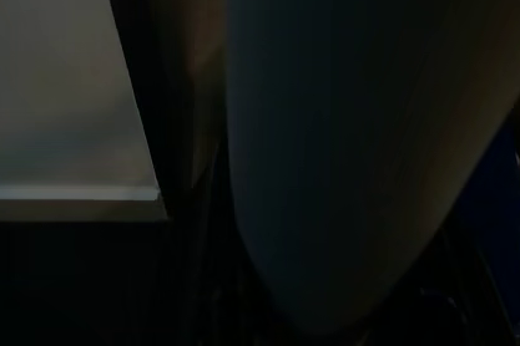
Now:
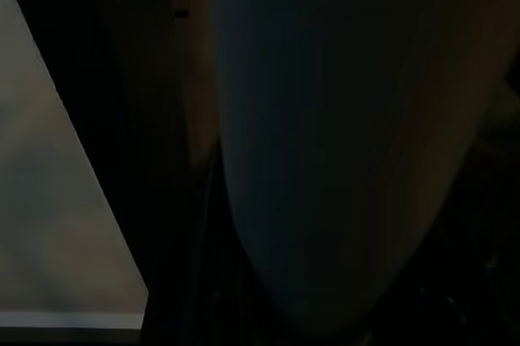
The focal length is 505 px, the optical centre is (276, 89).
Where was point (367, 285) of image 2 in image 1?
on the gripper
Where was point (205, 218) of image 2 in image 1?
on the gripper
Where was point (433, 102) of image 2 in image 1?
on the gripper
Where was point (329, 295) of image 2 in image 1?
on the gripper
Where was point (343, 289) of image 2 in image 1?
on the gripper
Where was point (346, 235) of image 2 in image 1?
on the gripper
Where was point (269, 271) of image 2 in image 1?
on the gripper
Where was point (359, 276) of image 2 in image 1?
on the gripper
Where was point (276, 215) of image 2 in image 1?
on the gripper
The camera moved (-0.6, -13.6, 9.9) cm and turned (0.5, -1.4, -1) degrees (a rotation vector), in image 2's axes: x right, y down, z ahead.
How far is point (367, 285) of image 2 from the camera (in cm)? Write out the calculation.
Same point in image 1: it moves with the camera, so can't triangulate
Depth: about 6.8 cm
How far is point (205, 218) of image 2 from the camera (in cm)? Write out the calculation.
Same point in image 1: it moves with the camera, so can't triangulate
Depth: about 7.0 cm
